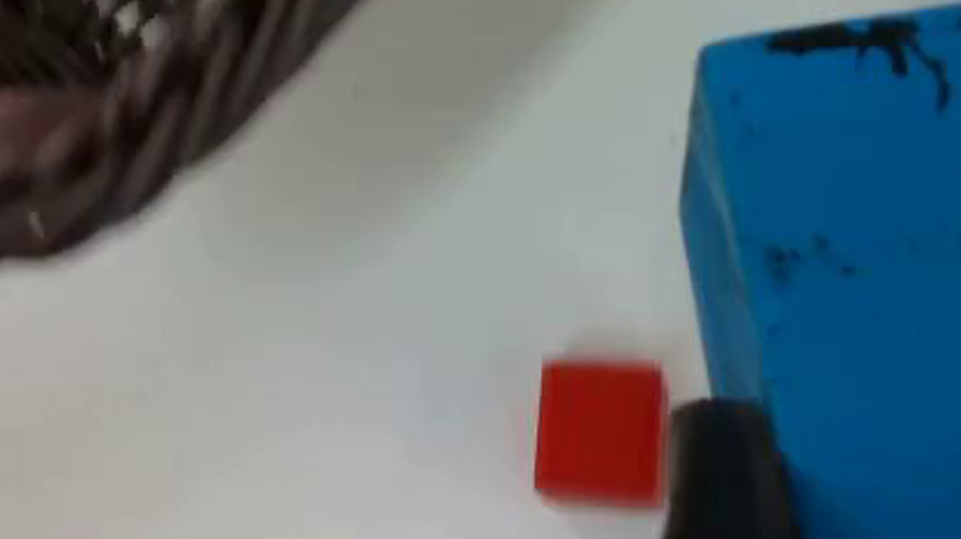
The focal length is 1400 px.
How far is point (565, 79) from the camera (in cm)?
38.8
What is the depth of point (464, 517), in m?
0.35
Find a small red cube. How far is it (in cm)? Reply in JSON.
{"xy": [600, 427], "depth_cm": 32.4}
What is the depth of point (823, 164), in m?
0.11
